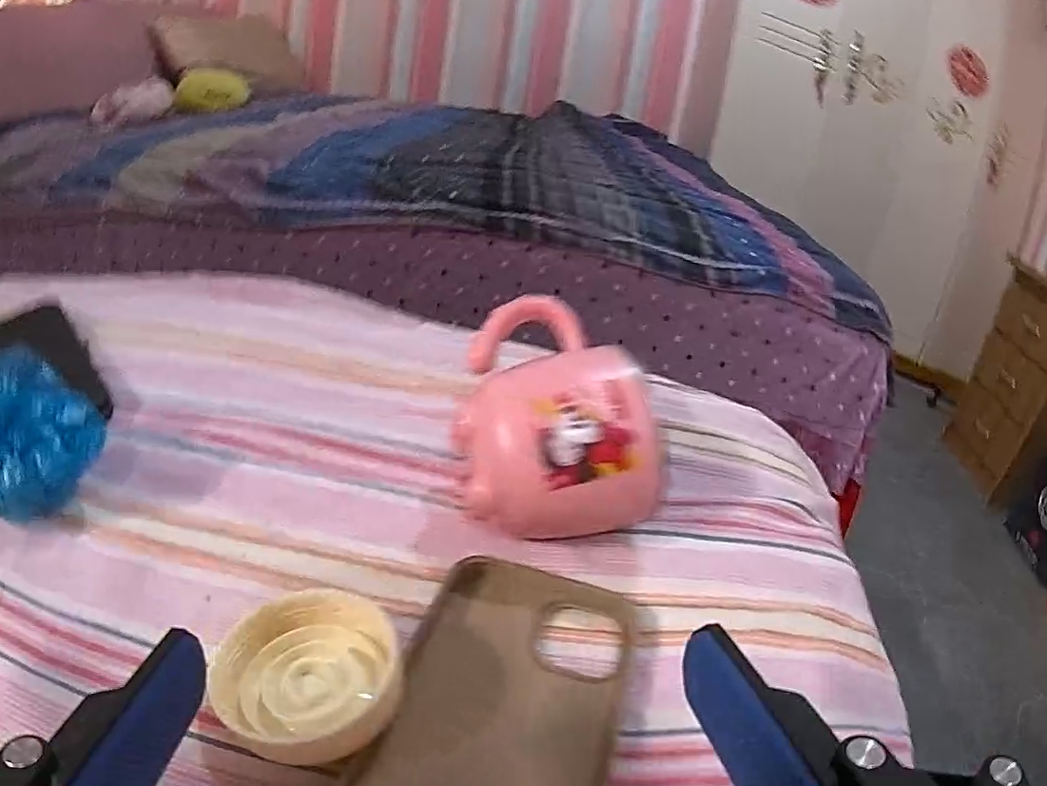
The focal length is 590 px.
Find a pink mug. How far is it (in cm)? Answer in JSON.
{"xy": [558, 437], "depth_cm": 21.4}
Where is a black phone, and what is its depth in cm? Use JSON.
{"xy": [46, 329], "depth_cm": 31.2}
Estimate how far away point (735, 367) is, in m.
0.751
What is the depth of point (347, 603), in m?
0.189
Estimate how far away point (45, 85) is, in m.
1.294
